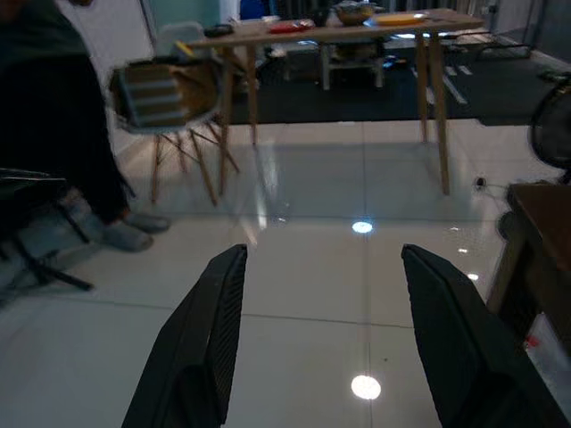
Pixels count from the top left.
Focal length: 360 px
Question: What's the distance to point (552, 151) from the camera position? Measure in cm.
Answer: The z-distance from the camera to point (552, 151) is 114.7 centimeters.

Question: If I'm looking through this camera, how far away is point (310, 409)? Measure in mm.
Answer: From the lens, point (310, 409) is about 867 millimeters away.

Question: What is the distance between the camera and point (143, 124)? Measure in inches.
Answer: The range from the camera to point (143, 124) is 56.8 inches.

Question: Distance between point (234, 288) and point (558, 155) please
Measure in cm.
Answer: The vector from point (234, 288) to point (558, 155) has a length of 137.7 centimeters.

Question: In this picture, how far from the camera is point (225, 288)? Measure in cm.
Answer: Point (225, 288) has a depth from the camera of 8.5 centimeters.

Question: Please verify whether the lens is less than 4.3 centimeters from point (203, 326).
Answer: No.

